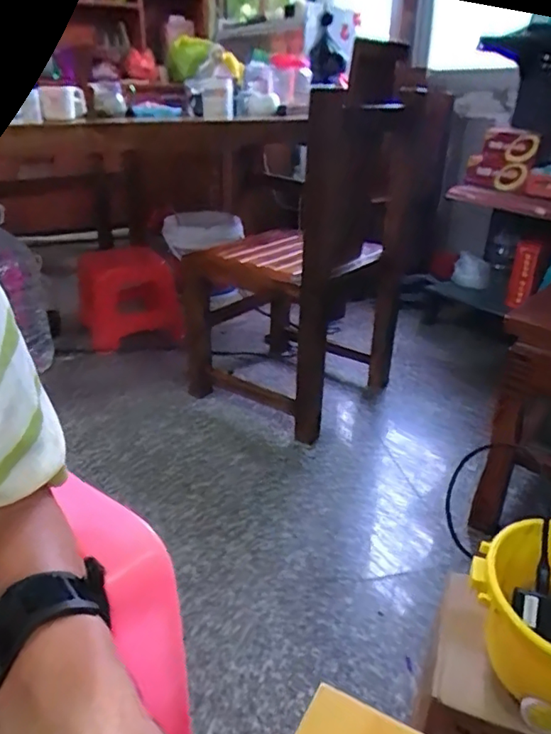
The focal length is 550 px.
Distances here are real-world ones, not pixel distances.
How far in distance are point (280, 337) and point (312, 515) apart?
2.424 feet

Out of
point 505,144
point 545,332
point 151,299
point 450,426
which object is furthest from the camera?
point 151,299

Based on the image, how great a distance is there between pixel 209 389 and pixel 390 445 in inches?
20.45

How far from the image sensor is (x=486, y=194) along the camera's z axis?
1.74 meters

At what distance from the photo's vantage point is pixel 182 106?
1698 millimetres

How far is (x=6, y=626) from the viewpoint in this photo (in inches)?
9.12

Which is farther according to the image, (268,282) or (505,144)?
(505,144)

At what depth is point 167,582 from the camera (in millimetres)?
377

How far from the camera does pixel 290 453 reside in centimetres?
129.9

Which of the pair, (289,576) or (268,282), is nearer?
(289,576)

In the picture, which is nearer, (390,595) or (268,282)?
(390,595)

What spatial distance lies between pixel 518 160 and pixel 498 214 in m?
0.18

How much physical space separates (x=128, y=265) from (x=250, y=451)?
1.07m

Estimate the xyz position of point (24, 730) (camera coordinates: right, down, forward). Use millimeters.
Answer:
(-88, 127, 193)

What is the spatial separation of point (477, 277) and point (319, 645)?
138.3 cm

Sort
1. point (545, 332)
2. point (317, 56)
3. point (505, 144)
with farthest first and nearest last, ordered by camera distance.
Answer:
point (317, 56), point (505, 144), point (545, 332)

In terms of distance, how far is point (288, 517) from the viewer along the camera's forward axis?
111.5 cm

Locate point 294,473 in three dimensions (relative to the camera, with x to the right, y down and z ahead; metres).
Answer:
(0.042, 0.238, 1.229)

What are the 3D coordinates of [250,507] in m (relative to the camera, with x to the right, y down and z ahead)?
(-0.052, 0.290, 1.137)

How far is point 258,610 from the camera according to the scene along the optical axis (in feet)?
3.00

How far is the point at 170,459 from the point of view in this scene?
1.30m

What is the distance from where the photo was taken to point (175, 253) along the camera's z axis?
2.05 metres

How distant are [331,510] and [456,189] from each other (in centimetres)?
119.4
